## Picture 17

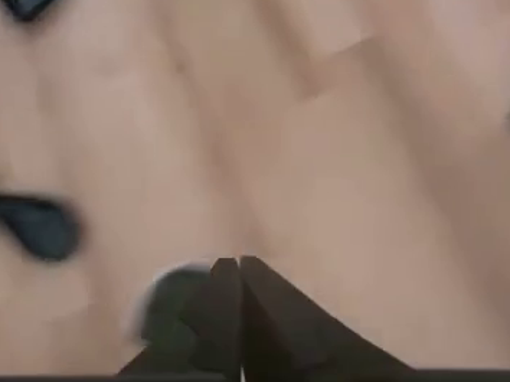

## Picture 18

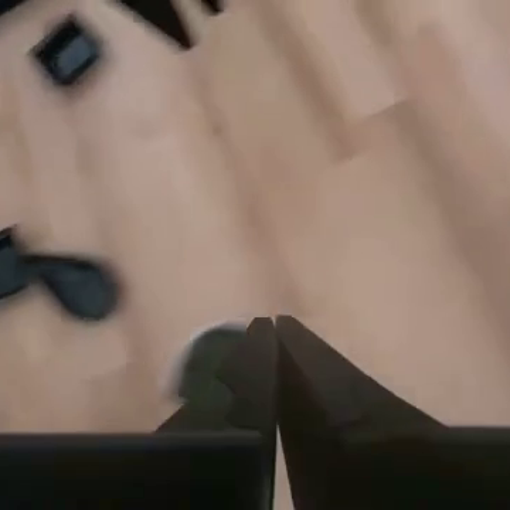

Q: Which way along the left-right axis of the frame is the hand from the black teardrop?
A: right
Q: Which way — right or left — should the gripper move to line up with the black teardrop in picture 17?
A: left
